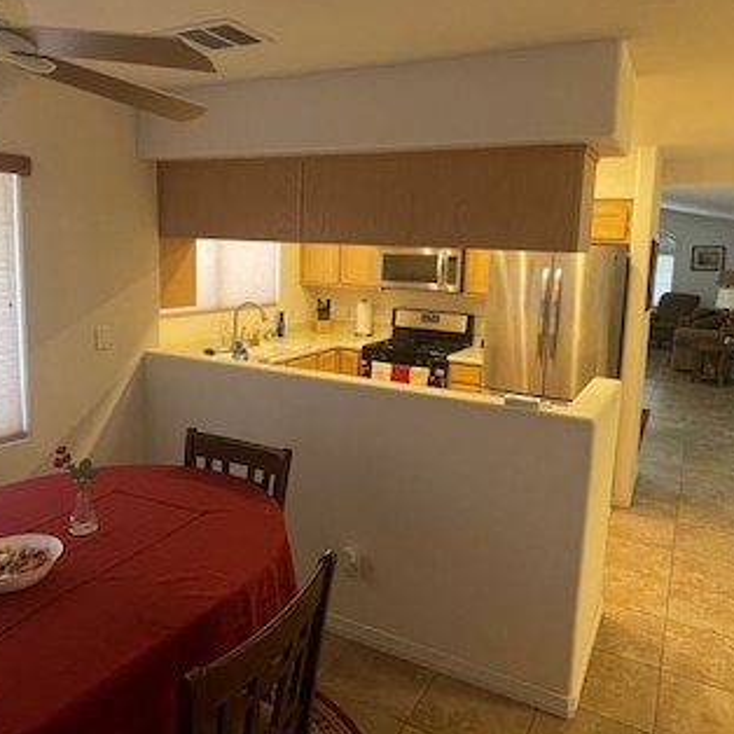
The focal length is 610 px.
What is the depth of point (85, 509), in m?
1.824
